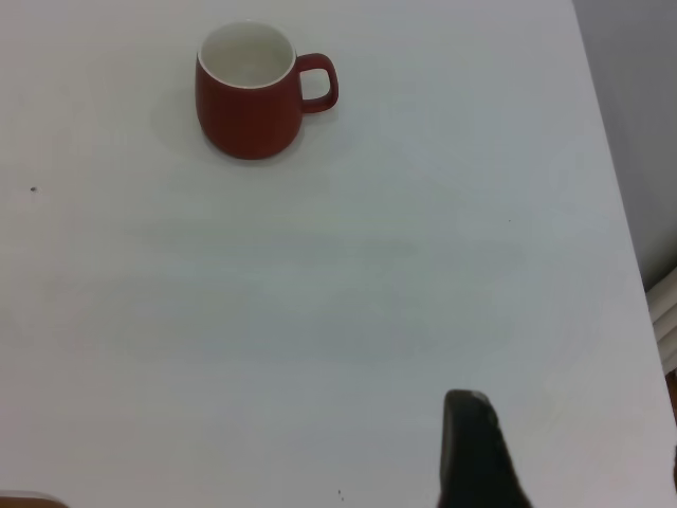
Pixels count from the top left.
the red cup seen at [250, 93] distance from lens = 52.3 cm
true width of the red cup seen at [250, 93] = 10.5 cm
